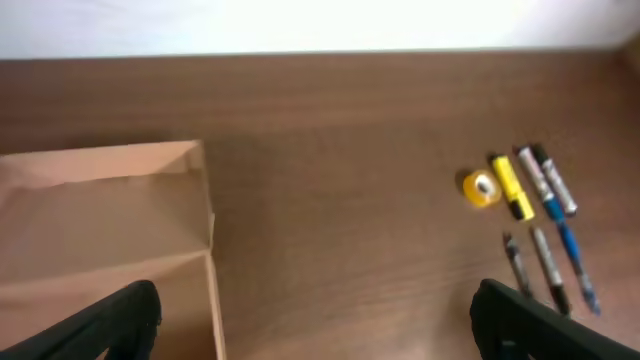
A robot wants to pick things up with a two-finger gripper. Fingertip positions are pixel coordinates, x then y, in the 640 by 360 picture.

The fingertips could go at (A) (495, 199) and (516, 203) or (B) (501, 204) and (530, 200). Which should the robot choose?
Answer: B

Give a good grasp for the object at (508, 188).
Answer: [[485, 171], [523, 187]]

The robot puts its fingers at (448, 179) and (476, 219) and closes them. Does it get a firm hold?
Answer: No

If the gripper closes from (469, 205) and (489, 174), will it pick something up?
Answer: Yes

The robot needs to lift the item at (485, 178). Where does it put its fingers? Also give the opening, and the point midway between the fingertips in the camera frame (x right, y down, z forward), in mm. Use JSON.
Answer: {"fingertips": [[468, 169], [494, 208]], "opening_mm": 74, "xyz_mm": [262, 13, 531]}

